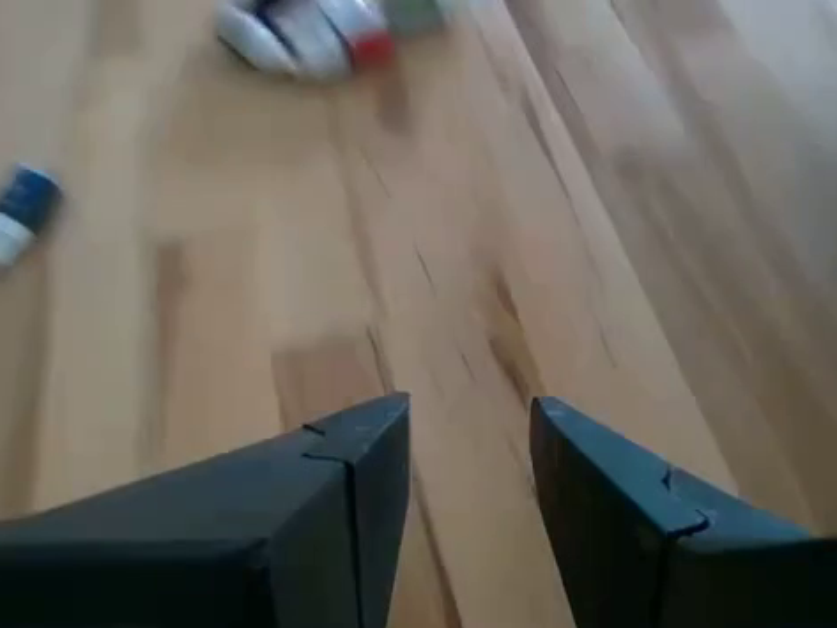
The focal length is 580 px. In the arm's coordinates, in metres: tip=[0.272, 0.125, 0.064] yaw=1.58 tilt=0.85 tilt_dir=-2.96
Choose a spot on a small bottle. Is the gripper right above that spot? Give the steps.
Small bottle: at (20, 209)
Where the gripper would land: (507, 497)
Gap right in the image: about -0.194 m
Gap up in the image: about 0.117 m
Image right, in the arm's axes = (cos(yaw), sin(yaw)) = (cos(1.58), sin(1.58)) = (-0.009, 1.000)
Image up, in the arm's axes = (-sin(yaw), cos(yaw)) = (-1.000, -0.009)
Move = gap right * image right + gap up * image up = -0.194 * (-0.009, 1.000) + 0.117 * (-1.000, -0.009) = (-0.115, -0.195) m
Target = tip + move = (0.272, 0.125) + (-0.115, -0.195) = (0.157, -0.070) m
Distance to move = sqrt((-0.115)^2 + (-0.195)^2) = 0.226 m
Lined up (within 0.02 m)? 0.226 >= 0.02, so no
